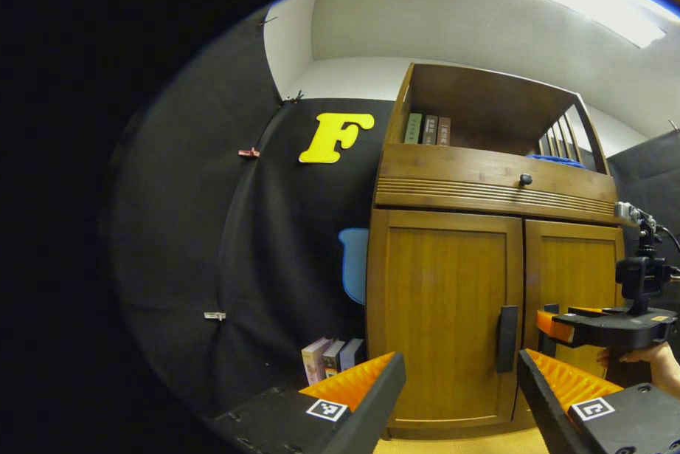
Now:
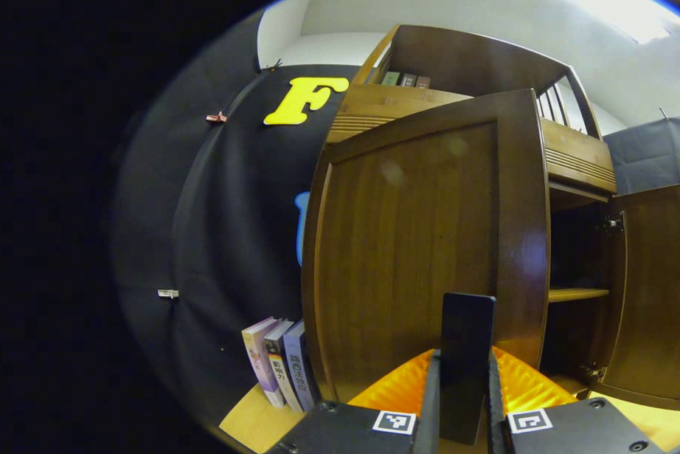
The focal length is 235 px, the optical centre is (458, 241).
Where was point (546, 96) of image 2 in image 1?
[557, 126]
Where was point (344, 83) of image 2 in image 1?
[369, 119]
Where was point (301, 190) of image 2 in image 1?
[344, 226]
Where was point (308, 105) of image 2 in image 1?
[339, 143]
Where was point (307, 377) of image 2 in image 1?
hidden
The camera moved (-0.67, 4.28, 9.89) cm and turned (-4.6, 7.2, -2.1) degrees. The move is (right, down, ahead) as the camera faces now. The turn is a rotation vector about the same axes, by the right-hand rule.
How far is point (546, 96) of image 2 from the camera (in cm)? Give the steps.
In image 1: (557, 126)
Lens distortion: too large to triangulate
Depth by eye ≈ 69.7 cm
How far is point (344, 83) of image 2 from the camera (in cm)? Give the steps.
In image 1: (369, 119)
Lens distortion: too large to triangulate
Depth by eye ≈ 69.0 cm
